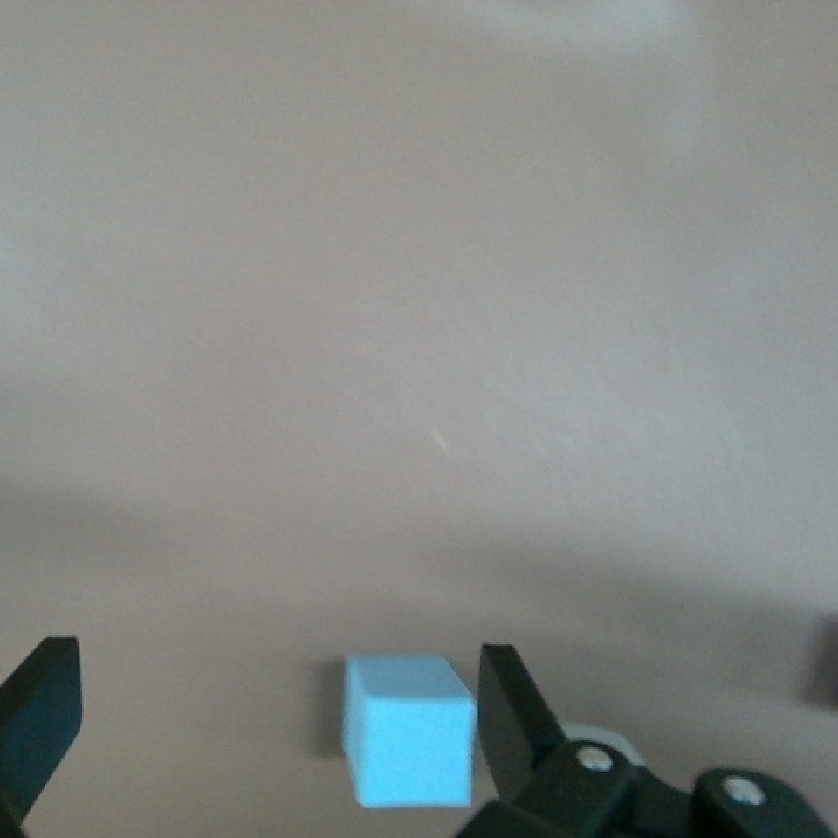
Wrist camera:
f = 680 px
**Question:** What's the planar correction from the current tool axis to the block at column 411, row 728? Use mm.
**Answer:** right 56 and down 110

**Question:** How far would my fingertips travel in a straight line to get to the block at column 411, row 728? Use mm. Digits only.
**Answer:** 215

